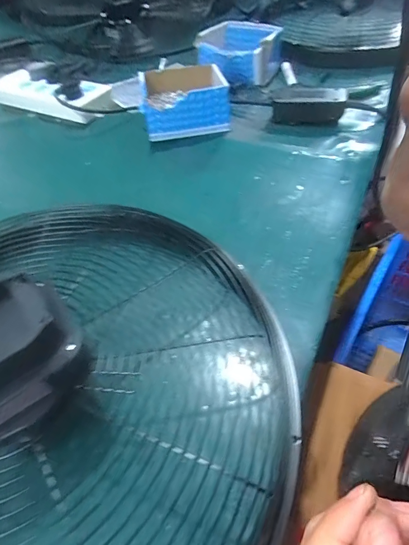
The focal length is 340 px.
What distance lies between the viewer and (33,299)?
0.778 feet

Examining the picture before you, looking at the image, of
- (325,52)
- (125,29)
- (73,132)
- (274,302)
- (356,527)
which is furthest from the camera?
(125,29)

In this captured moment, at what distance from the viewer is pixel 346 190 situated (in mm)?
472

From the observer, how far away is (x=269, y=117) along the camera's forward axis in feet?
1.938

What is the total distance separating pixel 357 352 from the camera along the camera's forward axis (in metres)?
1.133

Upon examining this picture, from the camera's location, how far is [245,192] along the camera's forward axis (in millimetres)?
489

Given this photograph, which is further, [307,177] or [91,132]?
[91,132]

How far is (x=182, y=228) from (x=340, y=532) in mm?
297

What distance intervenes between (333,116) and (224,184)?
22.1 cm

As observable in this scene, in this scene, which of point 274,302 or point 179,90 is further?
point 179,90

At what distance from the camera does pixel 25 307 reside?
234 millimetres

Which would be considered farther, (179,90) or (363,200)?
(179,90)

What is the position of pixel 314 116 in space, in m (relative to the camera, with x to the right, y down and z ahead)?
(0.180, -0.256, 0.561)

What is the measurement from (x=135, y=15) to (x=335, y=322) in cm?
102.2

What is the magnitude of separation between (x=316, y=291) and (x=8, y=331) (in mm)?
290

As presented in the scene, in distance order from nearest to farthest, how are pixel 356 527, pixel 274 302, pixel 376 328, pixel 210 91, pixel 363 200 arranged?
1. pixel 356 527
2. pixel 274 302
3. pixel 363 200
4. pixel 210 91
5. pixel 376 328

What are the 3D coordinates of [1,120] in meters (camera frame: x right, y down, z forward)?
(-0.387, -0.290, 0.654)

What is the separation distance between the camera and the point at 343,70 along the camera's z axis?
0.710 metres

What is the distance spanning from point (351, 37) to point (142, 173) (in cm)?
53.5

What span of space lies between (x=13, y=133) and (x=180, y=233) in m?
0.449

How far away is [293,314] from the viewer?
1.178 ft

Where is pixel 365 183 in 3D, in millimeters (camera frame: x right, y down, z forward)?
(220, -122, 468)

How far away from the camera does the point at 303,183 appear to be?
485 millimetres
